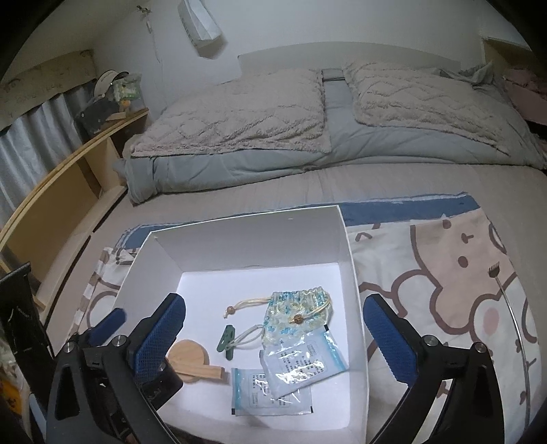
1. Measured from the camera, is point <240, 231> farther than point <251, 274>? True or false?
false
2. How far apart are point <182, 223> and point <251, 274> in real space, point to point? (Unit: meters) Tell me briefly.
That's roughly 0.28 m.
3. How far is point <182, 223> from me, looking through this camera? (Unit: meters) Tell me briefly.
The depth is 0.52 m.
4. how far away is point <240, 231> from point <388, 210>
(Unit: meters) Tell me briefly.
It's about 0.30 m.
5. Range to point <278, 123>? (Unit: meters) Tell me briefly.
About 0.56 m from the camera.
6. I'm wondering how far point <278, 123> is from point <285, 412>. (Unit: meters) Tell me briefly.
About 0.66 m, straight-line.
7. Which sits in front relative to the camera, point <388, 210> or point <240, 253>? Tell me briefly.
Going with point <240, 253>.
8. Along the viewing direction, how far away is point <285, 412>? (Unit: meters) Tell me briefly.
About 0.18 m from the camera.
